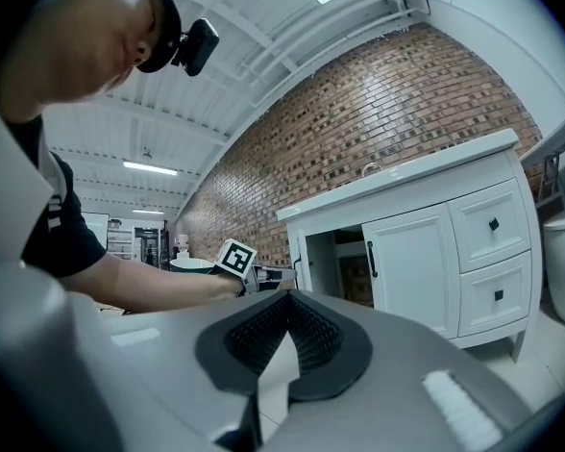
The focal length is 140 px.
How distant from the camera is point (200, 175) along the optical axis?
10.726ft

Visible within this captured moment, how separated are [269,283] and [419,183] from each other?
0.536 metres

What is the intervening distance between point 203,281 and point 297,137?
4.816 feet

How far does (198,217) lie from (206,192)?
0.799 metres

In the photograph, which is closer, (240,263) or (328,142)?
(240,263)

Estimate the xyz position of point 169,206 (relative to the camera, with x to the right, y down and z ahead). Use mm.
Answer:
(-3790, -622, 4176)

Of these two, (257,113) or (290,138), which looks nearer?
(290,138)

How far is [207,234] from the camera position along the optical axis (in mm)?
2966

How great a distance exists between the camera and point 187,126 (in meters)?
1.837

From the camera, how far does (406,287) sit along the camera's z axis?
1.183ft

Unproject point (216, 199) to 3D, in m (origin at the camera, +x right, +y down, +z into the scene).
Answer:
(-1.271, -0.500, 2.644)

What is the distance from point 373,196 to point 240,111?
237.4cm

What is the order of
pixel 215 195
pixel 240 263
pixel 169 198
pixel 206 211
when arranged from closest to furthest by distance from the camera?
pixel 240 263
pixel 215 195
pixel 206 211
pixel 169 198

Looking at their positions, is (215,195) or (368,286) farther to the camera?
(215,195)

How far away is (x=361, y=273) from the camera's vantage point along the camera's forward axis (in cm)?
84.8

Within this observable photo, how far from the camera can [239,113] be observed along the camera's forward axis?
188.0 cm

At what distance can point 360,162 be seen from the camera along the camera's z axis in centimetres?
88.6

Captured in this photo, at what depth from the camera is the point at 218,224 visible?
8.239 feet

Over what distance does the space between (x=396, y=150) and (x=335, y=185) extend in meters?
0.485

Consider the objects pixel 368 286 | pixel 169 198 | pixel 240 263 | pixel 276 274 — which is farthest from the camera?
pixel 169 198

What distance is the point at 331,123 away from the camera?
1034mm

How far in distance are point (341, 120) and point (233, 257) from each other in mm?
1289

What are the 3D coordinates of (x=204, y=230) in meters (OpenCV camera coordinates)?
(-1.799, 0.110, 3.129)
